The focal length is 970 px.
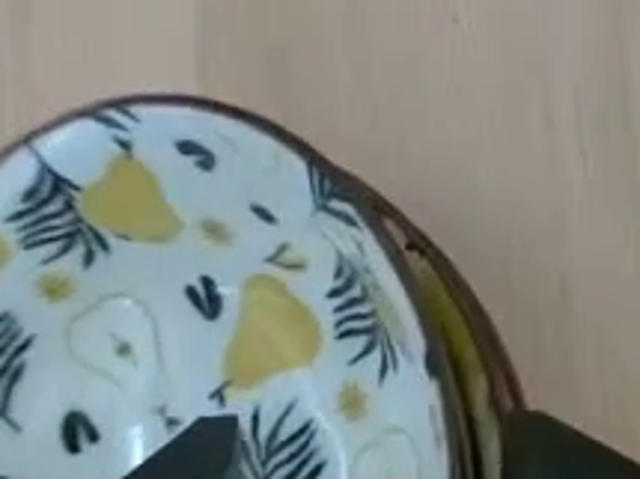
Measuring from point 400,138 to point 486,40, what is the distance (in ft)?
0.095

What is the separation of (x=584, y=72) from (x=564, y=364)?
0.063 meters

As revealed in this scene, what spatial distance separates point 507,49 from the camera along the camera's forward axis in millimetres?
218

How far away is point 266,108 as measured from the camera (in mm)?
237

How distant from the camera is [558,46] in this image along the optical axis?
0.214 metres

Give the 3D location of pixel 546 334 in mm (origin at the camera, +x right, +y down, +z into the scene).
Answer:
(48, 20, 205)

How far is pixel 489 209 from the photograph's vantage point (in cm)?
21.3

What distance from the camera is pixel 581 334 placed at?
202 mm

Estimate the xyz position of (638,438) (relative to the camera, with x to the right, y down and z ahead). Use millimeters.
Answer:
(65, 41, 195)

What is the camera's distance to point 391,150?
22.4cm

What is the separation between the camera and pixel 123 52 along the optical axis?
10.01 inches

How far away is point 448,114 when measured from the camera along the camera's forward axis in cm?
22.0

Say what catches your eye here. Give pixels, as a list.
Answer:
- top patterned bowl [138,435]
